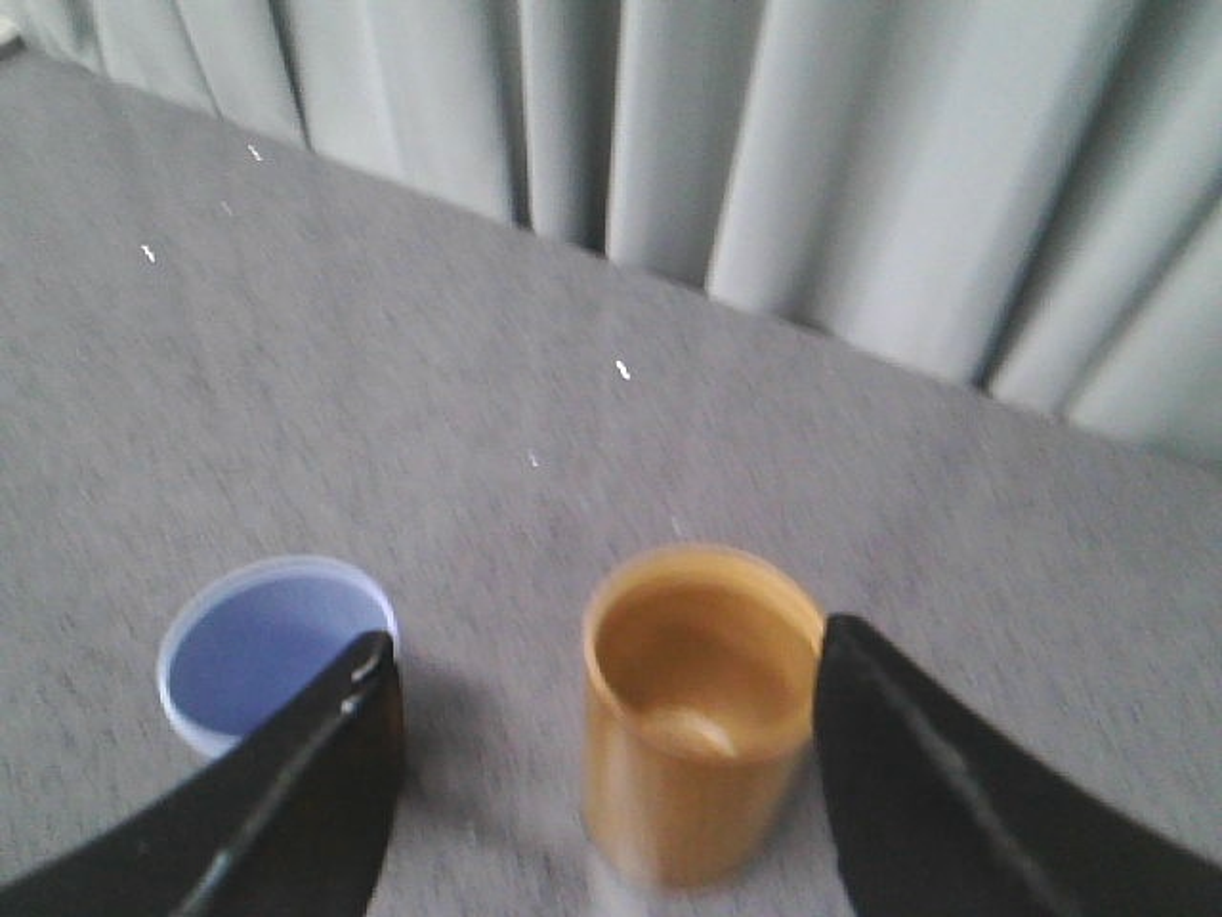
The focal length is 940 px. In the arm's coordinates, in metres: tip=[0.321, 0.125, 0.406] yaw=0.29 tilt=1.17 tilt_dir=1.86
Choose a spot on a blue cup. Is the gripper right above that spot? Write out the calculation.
Blue cup: at (268, 648)
Going straight down, the gripper lands: below the image
Offset right in the image ≈ -0.137 m
Offset up in the image ≈ 0.146 m
Image right, in the arm's axes = (cos(yaw), sin(yaw)) = (cos(0.29), sin(0.29)) = (0.958, 0.286)
Image up, in the arm's axes = (-sin(yaw), cos(yaw)) = (-0.286, 0.958)
Move = offset right · image right + offset up · image up = -0.137 · (0.958, 0.286) + 0.146 · (-0.286, 0.958) = (-0.173, 0.101) m
Goal = tip + move = (0.321, 0.125) + (-0.173, 0.101) = (0.148, 0.226) m
Distance to move = √((-0.173)² + 0.101²) = 0.200 m
Lined up (within 0.02 m)? 0.200 ≥ 0.02, so no
